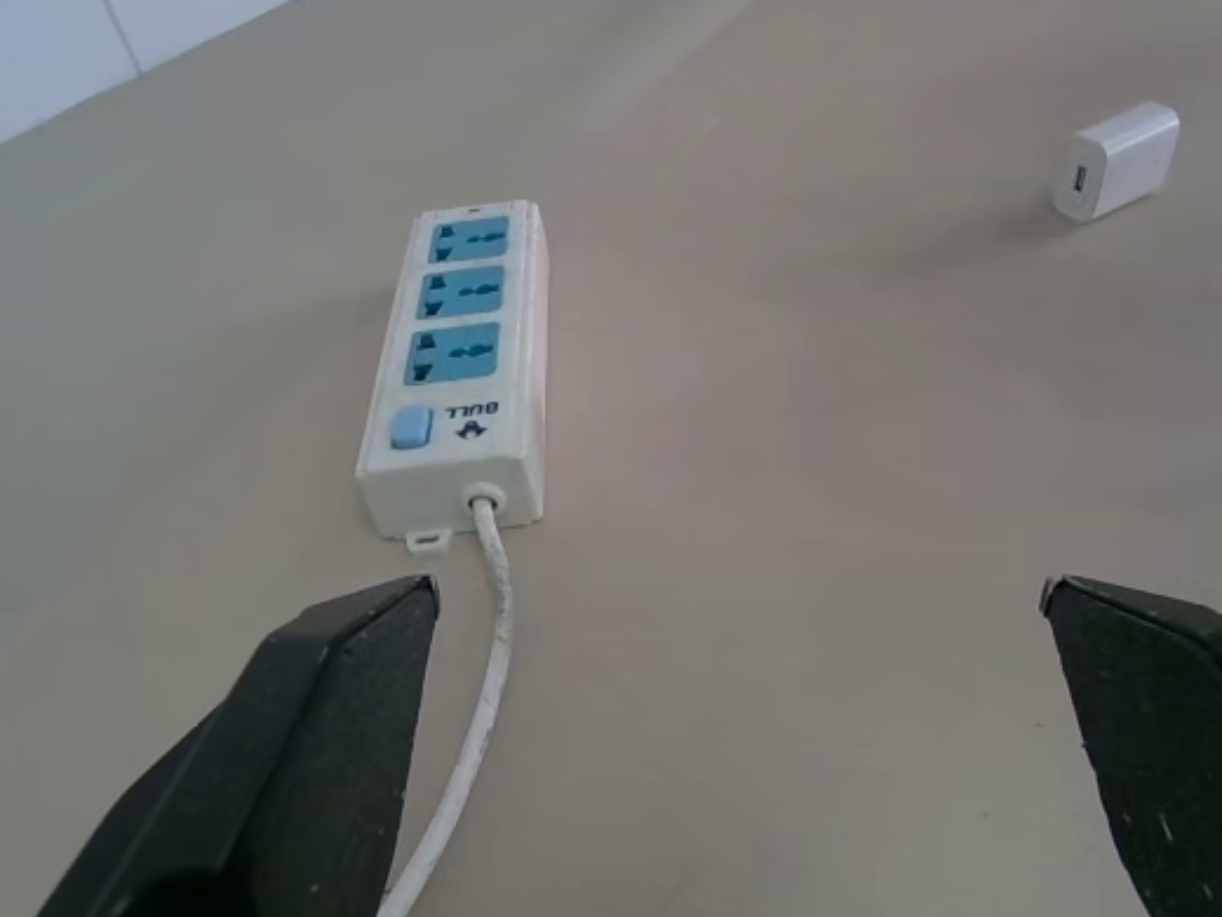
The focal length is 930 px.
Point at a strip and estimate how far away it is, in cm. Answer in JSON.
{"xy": [461, 363], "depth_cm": 32.1}
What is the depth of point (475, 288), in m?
0.352
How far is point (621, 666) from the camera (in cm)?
27.0
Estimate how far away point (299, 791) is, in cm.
6.5
